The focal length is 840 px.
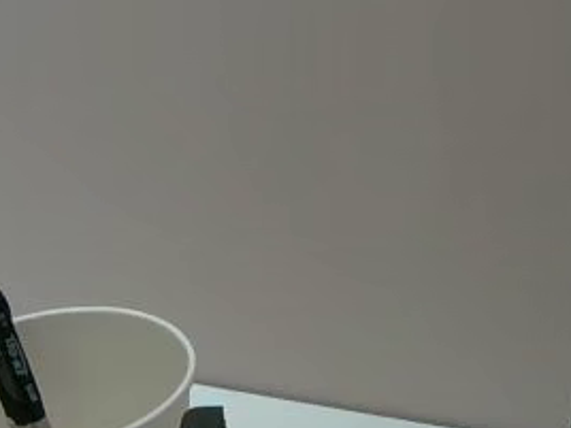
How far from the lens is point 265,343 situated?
454 millimetres

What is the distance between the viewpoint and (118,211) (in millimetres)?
453

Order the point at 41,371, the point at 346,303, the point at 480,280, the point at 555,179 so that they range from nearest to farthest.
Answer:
the point at 41,371, the point at 555,179, the point at 480,280, the point at 346,303

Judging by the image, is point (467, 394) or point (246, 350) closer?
point (467, 394)

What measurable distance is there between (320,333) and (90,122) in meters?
0.16

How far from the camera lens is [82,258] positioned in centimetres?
47.7

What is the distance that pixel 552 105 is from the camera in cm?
33.9

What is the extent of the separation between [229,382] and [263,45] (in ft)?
0.64

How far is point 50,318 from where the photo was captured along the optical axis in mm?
312

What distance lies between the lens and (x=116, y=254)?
1.531ft

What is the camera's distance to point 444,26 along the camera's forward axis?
34.3 cm

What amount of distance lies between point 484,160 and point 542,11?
70 mm

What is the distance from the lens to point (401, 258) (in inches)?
15.73

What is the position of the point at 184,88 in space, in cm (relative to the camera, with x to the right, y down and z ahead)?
(-4.7, -6.0, 40.5)

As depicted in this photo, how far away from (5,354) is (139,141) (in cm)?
15.7

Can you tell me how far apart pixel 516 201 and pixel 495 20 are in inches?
3.21

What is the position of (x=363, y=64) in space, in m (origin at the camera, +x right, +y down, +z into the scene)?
(0.035, -0.065, 0.365)

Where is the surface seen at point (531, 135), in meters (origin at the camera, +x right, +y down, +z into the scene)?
(0.105, -0.034, 0.348)

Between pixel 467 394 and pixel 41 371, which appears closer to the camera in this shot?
pixel 41 371

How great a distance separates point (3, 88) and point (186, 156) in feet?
0.34

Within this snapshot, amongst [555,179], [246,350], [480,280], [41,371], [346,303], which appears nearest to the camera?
[41,371]

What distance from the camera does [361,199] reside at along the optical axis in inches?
15.52
